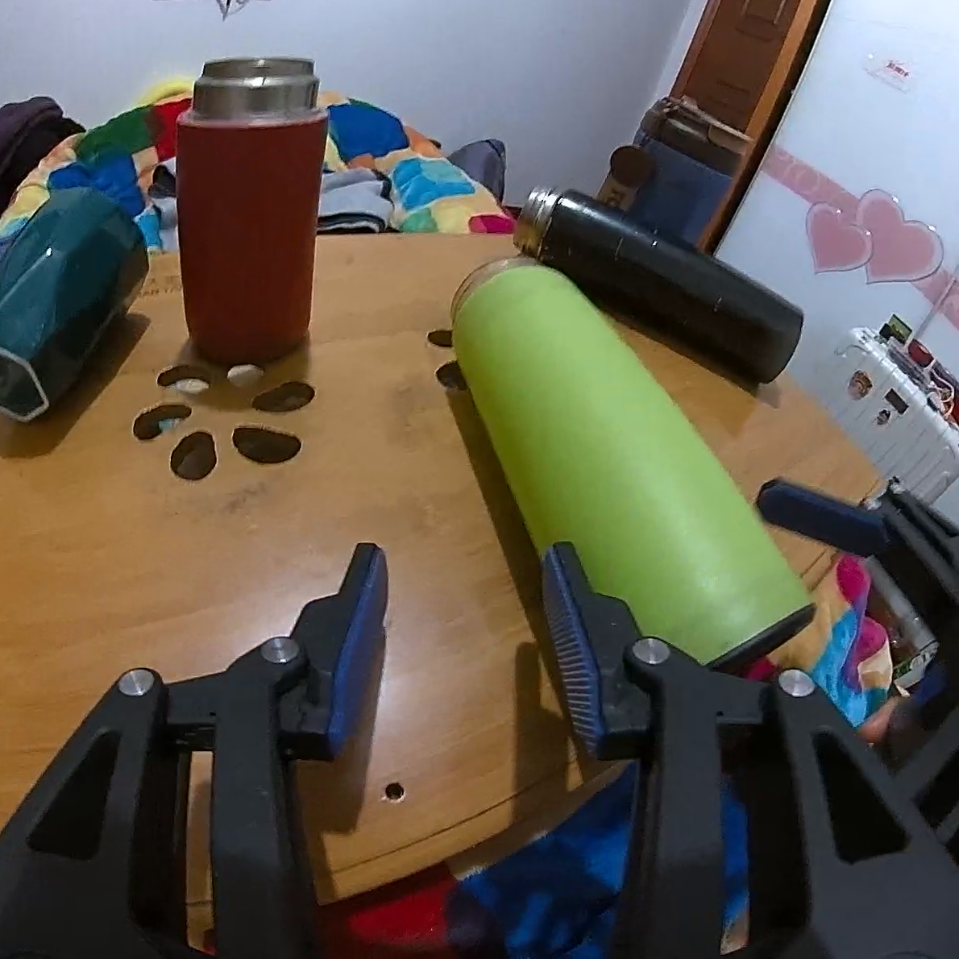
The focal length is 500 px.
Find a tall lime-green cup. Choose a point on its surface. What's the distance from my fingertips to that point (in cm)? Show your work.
Where the fingertips would meet: at (467, 561), depth ≈ 13.1 cm
Tall lime-green cup: at (608, 469), depth ≈ 13.5 cm
Forward = object depth - fingertip depth = 13.5 - 13.1 = 0.4 cm
Right of the fingertips ≈ 4.0 cm
Down from the fingertips ≈ -2.4 cm
Straight-line distance = sqrt(forward^2 + right^2 + down^2) = sqrt(0.4^2 + 4.0^2 + (-2.4)^2) = 4.7 cm
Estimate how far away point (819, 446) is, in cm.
29.0
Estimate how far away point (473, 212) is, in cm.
71.1
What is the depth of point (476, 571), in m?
0.161
